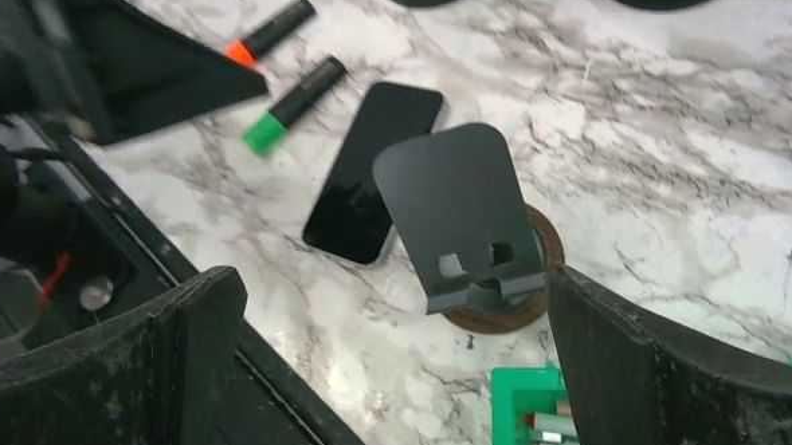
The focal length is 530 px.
Question: Please tell me the depth of the orange marker at <267, 28> as seen from the camera. Use cm.
Answer: 48.3 cm

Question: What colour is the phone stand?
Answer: The phone stand is dark grey.

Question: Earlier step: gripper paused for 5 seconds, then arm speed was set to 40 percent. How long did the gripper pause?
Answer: The gripper paused for 5 seconds.

Question: Can you confirm the jaws are lined up with the stand at <462, 208> to within 5 cm?
Answer: no

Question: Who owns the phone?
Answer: The photo can't show who owns the phone.

Question: lateral delta fingertips to the orange marker at <267, 28>
Use cm.
Answer: 12.5 cm to the left

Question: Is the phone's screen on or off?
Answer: The phone's screen looks off.

